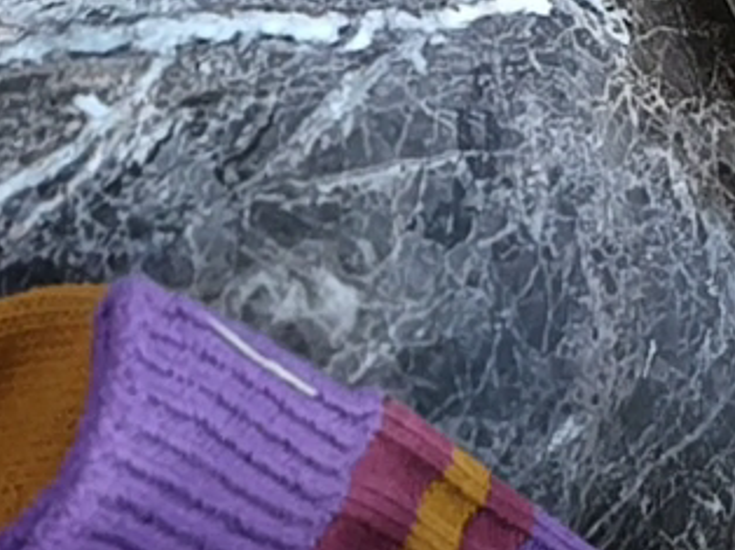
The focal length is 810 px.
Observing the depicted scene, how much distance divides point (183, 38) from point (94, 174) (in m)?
0.027

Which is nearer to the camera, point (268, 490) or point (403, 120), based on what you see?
point (268, 490)

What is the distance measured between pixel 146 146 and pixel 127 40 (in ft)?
0.057

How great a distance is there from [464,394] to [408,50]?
0.203 feet

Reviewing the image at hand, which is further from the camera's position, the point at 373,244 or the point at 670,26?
the point at 670,26

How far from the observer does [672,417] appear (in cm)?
15.9

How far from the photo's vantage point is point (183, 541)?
83 mm

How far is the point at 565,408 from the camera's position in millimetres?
144

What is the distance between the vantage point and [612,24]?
0.175 metres

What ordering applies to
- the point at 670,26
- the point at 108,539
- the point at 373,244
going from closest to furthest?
the point at 108,539 → the point at 373,244 → the point at 670,26

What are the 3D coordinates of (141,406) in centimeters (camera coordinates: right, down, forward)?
(-2.3, 1.4, 8.1)

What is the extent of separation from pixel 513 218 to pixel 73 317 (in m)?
0.084

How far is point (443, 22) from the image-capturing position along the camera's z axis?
0.148 metres

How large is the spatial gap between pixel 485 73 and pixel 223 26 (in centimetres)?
5.3

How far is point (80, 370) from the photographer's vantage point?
0.093m

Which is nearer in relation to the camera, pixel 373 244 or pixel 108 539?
pixel 108 539

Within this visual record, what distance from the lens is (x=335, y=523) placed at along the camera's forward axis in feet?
0.331

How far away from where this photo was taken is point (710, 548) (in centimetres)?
16.0

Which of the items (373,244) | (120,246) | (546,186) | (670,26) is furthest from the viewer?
(670,26)

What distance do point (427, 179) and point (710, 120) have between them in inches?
3.67

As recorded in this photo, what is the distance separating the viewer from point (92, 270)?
0.106 meters

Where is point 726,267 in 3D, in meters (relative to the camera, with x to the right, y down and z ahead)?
(0.086, -0.001, 0.179)

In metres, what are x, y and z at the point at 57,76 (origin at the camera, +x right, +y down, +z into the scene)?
(-0.045, -0.029, 0.109)
